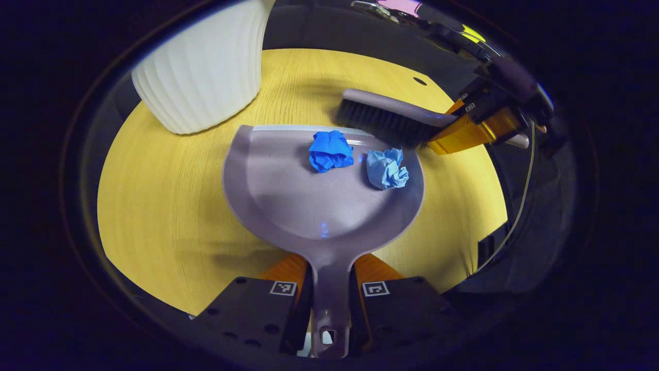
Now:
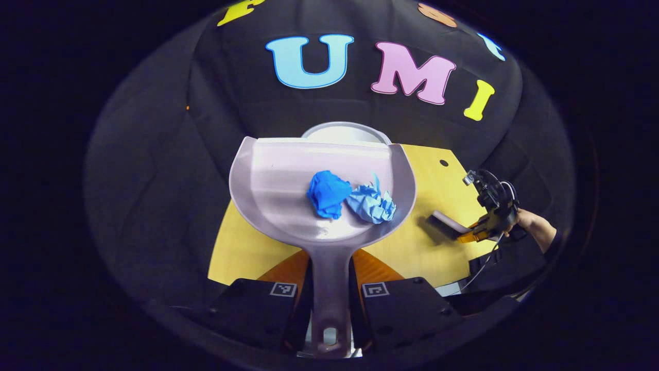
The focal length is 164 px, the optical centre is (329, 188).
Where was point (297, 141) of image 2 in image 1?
moved
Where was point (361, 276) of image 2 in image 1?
on the gripper
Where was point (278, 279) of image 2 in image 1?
on the gripper
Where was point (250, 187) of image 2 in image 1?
moved
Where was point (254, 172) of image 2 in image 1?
moved
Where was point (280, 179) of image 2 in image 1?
moved
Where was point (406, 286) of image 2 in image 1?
on the gripper
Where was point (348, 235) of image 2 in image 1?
moved
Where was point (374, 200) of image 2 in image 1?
moved
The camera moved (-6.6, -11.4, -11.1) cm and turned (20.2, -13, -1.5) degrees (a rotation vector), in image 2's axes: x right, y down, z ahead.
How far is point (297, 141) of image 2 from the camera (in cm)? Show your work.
Same point in image 1: it moved, so can't triangulate
Estimated depth ≈ 16.8 cm
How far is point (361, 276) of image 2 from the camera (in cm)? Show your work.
Same point in image 1: it moves with the camera, so can't triangulate
Estimated depth ≈ 8.8 cm
